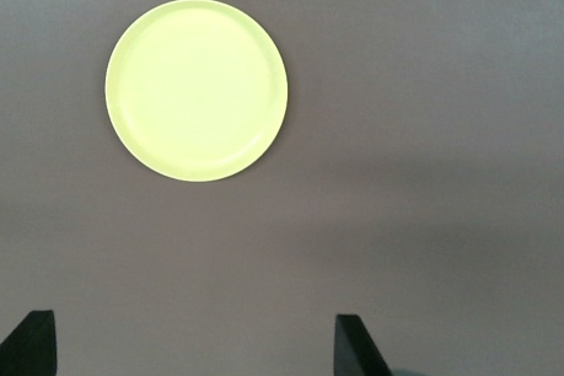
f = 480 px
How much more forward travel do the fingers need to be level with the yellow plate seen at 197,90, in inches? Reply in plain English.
The axial distance from the jaws to the yellow plate seen at 197,90 is 13.7 in.
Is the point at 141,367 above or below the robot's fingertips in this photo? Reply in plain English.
The point at 141,367 appears below the robot's fingertips in the photo.
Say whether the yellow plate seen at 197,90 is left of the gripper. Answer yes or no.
Yes
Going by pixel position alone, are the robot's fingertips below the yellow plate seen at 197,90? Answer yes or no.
Yes.
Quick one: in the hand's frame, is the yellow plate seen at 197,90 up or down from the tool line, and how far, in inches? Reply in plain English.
To line the gripper up with the yellow plate seen at 197,90 in its own frame, it must move 3.4 in up.
